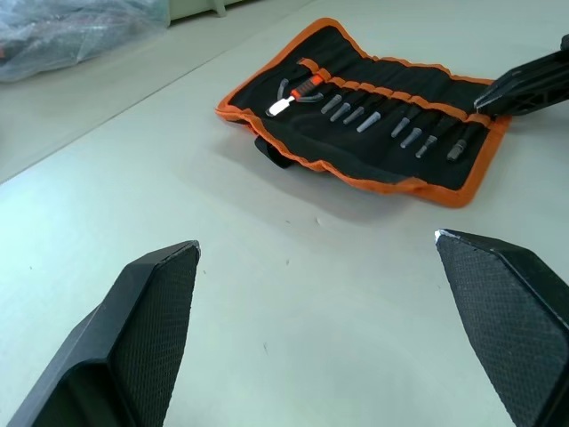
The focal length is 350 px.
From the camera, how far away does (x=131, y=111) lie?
31.3 centimetres

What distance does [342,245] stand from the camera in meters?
0.197

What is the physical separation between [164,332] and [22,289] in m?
0.164

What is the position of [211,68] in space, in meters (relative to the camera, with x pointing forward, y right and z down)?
(0.365, -0.079, -0.149)

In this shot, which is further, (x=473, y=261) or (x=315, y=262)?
(x=315, y=262)

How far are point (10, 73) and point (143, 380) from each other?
416 mm

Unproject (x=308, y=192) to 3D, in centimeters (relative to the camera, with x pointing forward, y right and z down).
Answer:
(22.9, 1.5, -1.2)

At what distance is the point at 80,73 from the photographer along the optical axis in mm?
384

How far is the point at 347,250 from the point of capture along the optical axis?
7.62 inches

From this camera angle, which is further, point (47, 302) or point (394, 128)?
point (394, 128)

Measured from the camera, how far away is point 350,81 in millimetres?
307

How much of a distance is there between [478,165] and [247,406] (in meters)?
0.200

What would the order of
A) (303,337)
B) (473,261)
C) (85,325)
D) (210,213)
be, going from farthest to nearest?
(210,213) > (303,337) > (473,261) > (85,325)

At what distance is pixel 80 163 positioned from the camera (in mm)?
264

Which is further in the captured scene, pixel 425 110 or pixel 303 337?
pixel 425 110

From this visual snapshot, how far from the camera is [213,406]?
14.0cm

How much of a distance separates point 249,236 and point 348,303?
69 mm

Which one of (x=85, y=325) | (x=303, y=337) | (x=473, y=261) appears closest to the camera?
(x=85, y=325)

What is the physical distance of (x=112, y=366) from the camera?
5.6 cm

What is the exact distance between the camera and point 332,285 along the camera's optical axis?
178 millimetres

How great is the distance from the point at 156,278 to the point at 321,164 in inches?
6.08

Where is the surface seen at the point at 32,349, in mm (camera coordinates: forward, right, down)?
(163, -121, 67)

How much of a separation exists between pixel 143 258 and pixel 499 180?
22.3 centimetres
